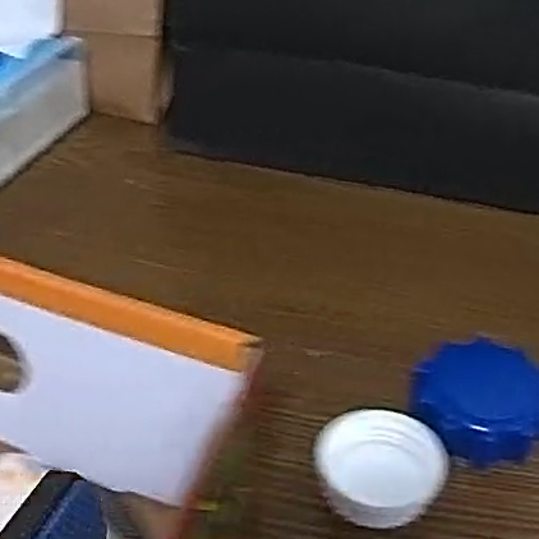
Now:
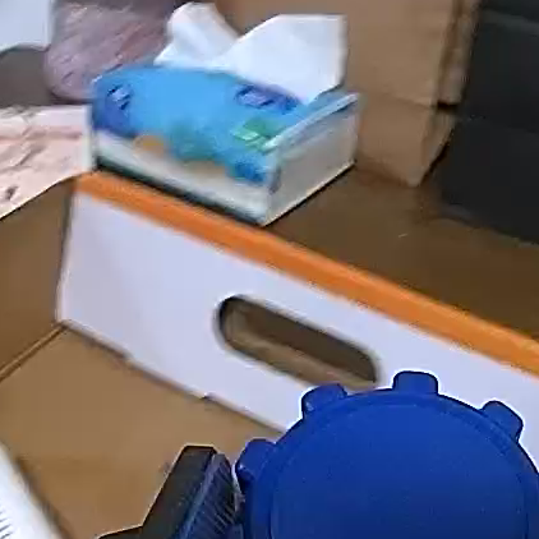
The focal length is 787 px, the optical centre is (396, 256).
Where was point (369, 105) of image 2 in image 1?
[94, 46]
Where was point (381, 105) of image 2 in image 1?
[106, 44]
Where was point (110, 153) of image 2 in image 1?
out of view
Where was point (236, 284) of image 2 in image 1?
out of view
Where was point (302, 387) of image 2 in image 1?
out of view
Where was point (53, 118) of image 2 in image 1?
out of view
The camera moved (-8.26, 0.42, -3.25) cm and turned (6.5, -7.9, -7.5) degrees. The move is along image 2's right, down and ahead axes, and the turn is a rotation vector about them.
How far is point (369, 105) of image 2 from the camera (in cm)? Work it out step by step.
Match in image 1: (94, 46)
Lens distortion: too large to triangulate
Estimated depth: about 48.7 cm
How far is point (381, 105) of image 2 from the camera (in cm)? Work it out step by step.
Match in image 1: (106, 44)
Lens distortion: too large to triangulate
Estimated depth: about 48.5 cm
